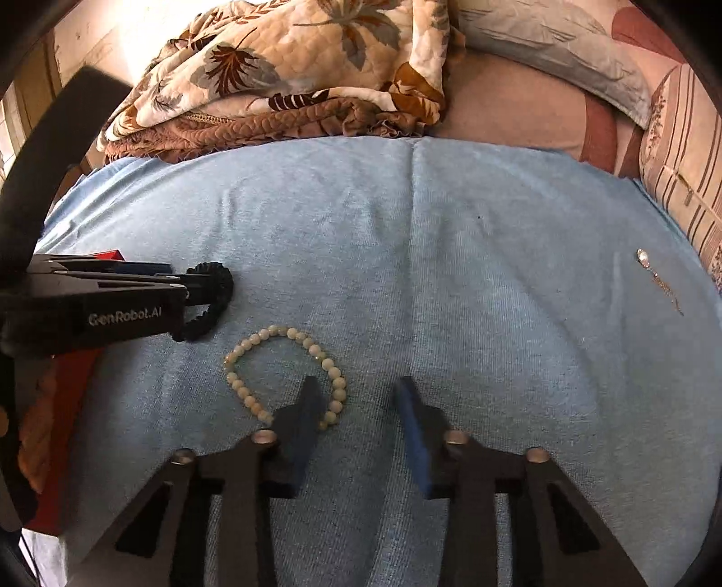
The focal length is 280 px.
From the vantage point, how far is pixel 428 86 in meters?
0.26

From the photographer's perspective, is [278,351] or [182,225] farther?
[182,225]

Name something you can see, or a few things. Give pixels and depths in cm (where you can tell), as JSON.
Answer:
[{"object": "blue cloth", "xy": [496, 270], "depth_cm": 15.8}, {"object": "pearl bracelet", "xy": [270, 332]}, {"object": "leaf-print quilt", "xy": [293, 67]}]

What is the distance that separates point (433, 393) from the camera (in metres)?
0.12

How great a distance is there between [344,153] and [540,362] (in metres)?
0.28

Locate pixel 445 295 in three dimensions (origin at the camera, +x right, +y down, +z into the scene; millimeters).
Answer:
(50, -9, 150)

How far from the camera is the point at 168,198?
26.2 centimetres

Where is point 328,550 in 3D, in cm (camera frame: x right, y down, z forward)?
(-1.1, 9.5, 8.0)

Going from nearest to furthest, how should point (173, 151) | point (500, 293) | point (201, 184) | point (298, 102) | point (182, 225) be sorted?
1. point (500, 293)
2. point (182, 225)
3. point (201, 184)
4. point (298, 102)
5. point (173, 151)

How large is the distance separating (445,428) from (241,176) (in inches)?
12.12

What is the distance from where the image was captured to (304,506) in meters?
0.09

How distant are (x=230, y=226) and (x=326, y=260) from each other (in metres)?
0.10

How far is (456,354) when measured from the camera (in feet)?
0.42

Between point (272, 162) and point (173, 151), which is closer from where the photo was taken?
point (272, 162)

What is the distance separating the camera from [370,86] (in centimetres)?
29.1

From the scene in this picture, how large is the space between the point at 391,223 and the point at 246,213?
0.12m

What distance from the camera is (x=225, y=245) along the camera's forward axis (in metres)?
0.19

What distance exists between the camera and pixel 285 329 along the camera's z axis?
14.3cm
